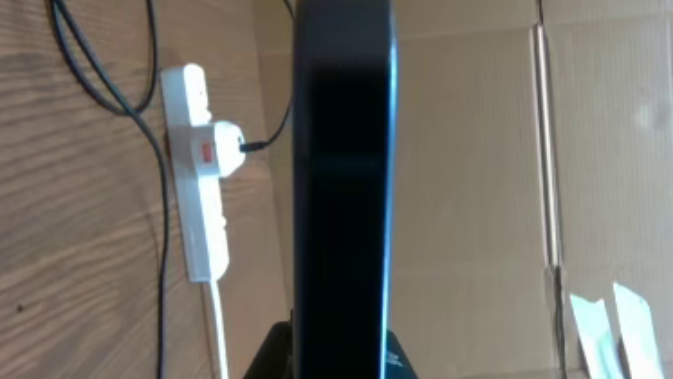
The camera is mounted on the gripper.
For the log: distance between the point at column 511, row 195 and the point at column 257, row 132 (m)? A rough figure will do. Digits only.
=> 0.41
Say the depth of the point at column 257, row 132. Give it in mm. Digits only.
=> 886
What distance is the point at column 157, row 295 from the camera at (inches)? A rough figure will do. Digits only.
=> 20
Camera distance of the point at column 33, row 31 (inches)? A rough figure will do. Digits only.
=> 14
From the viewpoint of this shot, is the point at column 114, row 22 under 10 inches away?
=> no
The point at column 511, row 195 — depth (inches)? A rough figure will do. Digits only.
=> 37
